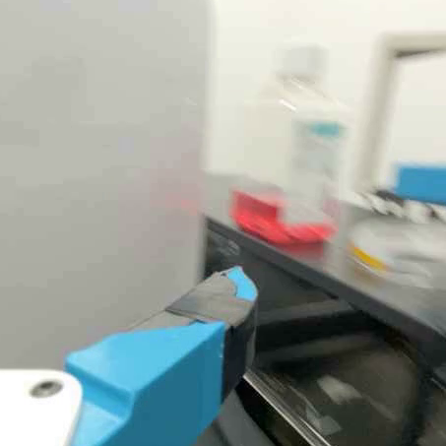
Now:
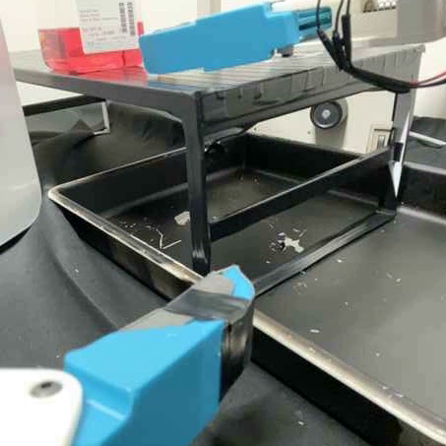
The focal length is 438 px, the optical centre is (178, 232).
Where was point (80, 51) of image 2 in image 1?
[272, 219]
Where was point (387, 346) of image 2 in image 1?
out of view
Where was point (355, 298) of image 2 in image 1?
out of view
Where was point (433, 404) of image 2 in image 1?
out of view
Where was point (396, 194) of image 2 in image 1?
out of view
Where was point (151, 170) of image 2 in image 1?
[295, 321]
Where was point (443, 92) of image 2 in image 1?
out of view
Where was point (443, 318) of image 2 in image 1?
out of view
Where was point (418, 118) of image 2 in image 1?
out of view
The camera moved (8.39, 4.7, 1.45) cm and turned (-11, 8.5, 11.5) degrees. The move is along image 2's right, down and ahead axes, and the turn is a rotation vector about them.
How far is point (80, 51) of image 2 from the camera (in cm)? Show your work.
Same point in image 1: (272, 219)
Lens distortion: small
Without the rotation = (272, 219) rotated by (11, -8.5, -11.5) degrees = (195, 122)
Parallax in x = 195 - 80 = 115 px
Pixels from centre = 195 - 178 = 17 px
Depth = (focal length * move right - pixels from centre * move ahead) / parallax = (438 * 8.39 - 17 * 1.45) / 115 = (3674.82 - 24.65) / 115 = 3650.17 / 115 = 31.7 cm
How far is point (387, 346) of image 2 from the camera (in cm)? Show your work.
Same point in image 1: out of view, so can't triangulate
Depth: about 24.4 cm
